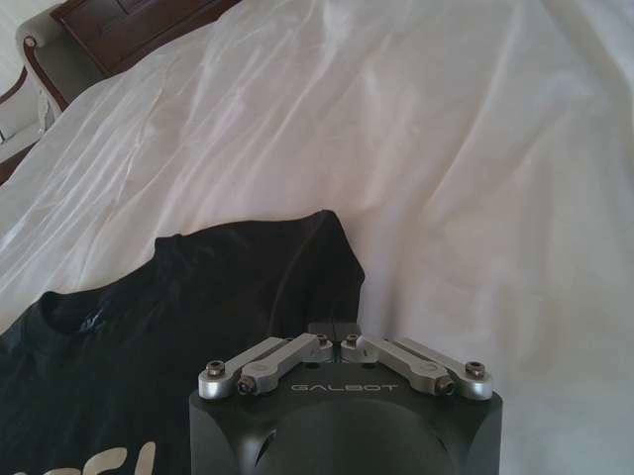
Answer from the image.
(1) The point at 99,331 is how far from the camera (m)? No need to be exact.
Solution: Maybe 0.38 meters.
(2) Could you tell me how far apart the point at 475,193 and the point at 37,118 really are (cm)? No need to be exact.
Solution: Best guess: 374 centimeters.
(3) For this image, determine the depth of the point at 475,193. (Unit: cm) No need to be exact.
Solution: That's 28 centimeters.
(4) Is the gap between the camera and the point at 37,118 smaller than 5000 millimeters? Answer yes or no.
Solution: Yes
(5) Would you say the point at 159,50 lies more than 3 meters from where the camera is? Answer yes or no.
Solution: No
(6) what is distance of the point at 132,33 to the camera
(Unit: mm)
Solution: Looks like 2470 millimeters.
